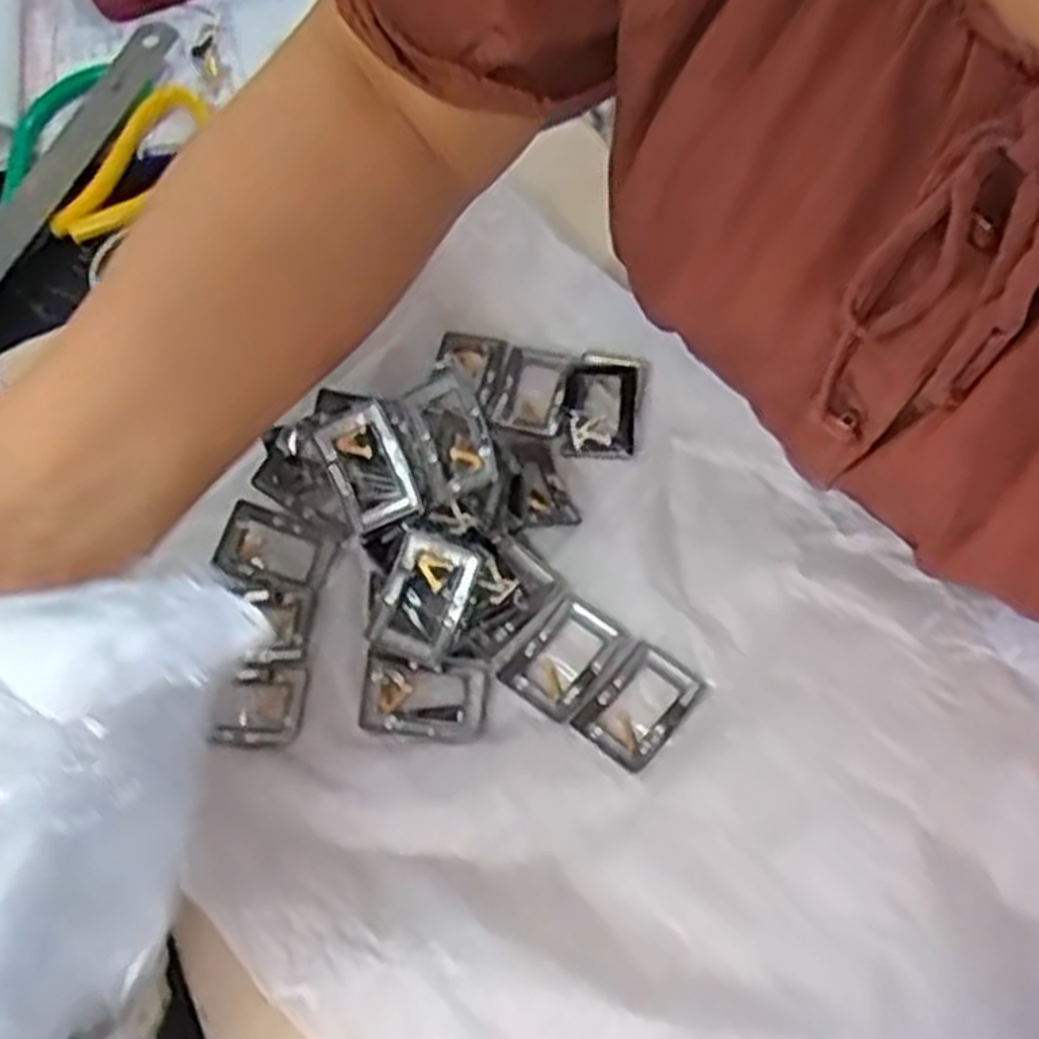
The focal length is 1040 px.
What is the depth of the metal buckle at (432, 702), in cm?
35.6
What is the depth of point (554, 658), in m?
0.363
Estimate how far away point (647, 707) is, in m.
0.353
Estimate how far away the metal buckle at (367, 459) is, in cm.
37.2
